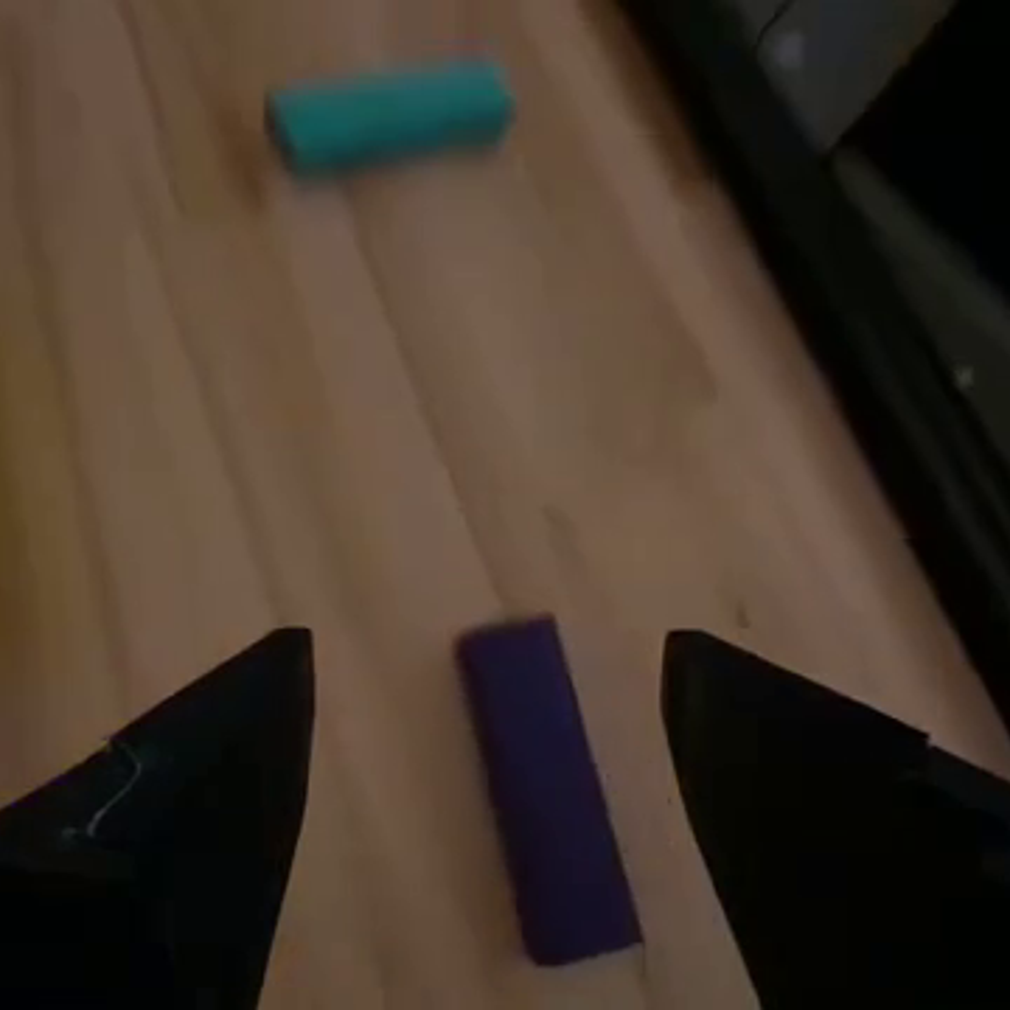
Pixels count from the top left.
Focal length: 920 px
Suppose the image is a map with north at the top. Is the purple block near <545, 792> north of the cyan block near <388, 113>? No
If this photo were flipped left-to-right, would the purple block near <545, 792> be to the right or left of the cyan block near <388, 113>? Left
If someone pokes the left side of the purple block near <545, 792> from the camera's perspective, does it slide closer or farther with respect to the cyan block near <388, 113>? Farther
